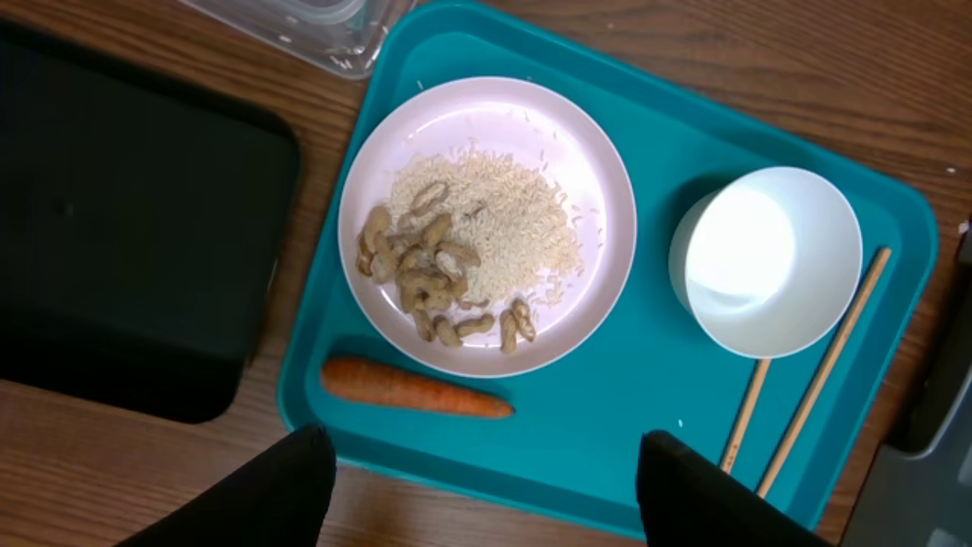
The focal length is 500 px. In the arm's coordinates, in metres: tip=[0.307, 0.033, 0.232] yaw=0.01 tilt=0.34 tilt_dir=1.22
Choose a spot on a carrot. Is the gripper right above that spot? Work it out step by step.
Carrot: pixel (359, 380)
Spot straight below the gripper: (442, 284)
Gap right in the picture ≈ -0.051 m
Gap up in the picture ≈ -0.060 m
Picture right, in the arm's axes = (cos(yaw), sin(yaw)) = (cos(0.01), sin(0.01)) = (1.000, 0.010)
Picture up, in the arm's axes = (-sin(yaw), cos(yaw)) = (-0.010, 1.000)
Move = gap right × picture right + gap up × picture up = -0.051 × (1.000, 0.010) + (-0.060) × (-0.010, 1.000) = (-0.050, -0.061) m
Target = tip + move = (0.307, 0.033) + (-0.050, -0.061) = (0.257, -0.028) m
Distance to move = √((-0.050)² + (-0.061)²) = 0.079 m
Lined up (within 0.02 m)? 0.079 ≥ 0.02, so no
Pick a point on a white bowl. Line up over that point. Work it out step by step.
White bowl: pixel (764, 256)
Spot straight below the gripper: (442, 284)
Gap right in the picture ≈ 0.228 m
Gap up in the picture ≈ 0.016 m
Picture right, in the arm's axes = (cos(yaw), sin(yaw)) = (cos(0.01), sin(0.01)) = (1.000, 0.010)
Picture up, in the arm's axes = (-sin(yaw), cos(yaw)) = (-0.010, 1.000)
Move = gap right × picture right + gap up × picture up = 0.228 × (1.000, 0.010) + 0.016 × (-0.010, 1.000) = (0.228, 0.018) m
Target = tip + move = (0.307, 0.033) + (0.228, 0.018) = (0.535, 0.051) m
Distance to move = √(0.228² + 0.018²) = 0.229 m
Lined up before moving (within 0.02 m)? 0.229 ≥ 0.02, so no
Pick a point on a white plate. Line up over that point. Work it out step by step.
White plate: pixel (497, 113)
Spot straight below the gripper: (442, 284)
Gap right in the picture ≈ 0.035 m
Gap up in the picture ≈ 0.106 m
Picture right, in the arm's axes = (cos(yaw), sin(yaw)) = (cos(0.01), sin(0.01)) = (1.000, 0.010)
Picture up, in the arm's axes = (-sin(yaw), cos(yaw)) = (-0.010, 1.000)
Move = gap right × picture right + gap up × picture up = 0.035 × (1.000, 0.010) + 0.106 × (-0.010, 1.000) = (0.034, 0.106) m
Target = tip + move = (0.307, 0.033) + (0.034, 0.106) = (0.341, 0.139) m
Distance to move = √(0.034² + 0.106²) = 0.111 m
Lined up before moving (within 0.02 m)? 0.111 ≥ 0.02, so no
